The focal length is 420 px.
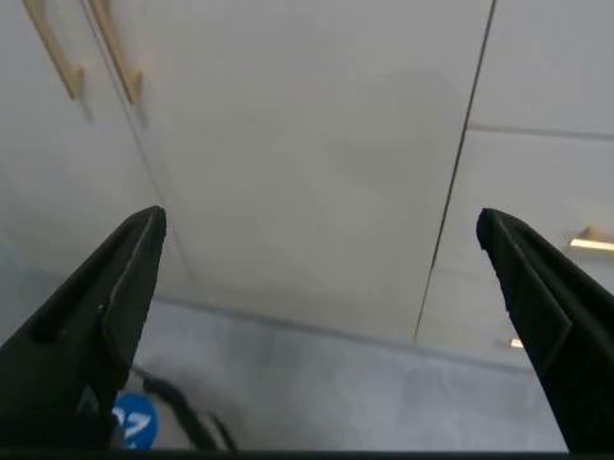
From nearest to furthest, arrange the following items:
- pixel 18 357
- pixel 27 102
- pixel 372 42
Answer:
pixel 18 357 < pixel 372 42 < pixel 27 102

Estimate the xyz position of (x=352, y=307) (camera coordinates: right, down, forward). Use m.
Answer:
(0.072, 0.123, 0.665)

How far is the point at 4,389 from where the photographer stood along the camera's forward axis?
0.08 m

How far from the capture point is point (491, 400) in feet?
2.30

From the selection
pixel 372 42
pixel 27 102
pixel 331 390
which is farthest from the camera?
pixel 331 390

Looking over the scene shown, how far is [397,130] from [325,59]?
0.10m

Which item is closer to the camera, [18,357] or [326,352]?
[18,357]

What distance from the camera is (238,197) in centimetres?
55.2

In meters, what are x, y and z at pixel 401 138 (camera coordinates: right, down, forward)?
(0.095, -0.092, 0.426)

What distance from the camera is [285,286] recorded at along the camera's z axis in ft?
2.22

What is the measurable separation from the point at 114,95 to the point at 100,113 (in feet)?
0.14

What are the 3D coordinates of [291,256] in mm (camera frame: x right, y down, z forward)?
(-23, 39, 615)

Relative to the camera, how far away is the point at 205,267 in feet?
2.33

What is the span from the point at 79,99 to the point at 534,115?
0.50 meters

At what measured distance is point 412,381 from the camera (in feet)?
2.40

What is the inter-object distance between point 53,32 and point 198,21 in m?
0.18

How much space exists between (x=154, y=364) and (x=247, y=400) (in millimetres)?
214

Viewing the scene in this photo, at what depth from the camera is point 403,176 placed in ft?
1.50

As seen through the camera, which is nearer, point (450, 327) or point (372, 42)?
point (372, 42)

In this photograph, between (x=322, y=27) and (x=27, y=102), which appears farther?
(x=27, y=102)

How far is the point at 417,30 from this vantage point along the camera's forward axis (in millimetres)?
349

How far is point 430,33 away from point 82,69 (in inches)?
14.88

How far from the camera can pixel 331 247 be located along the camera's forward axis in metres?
0.57
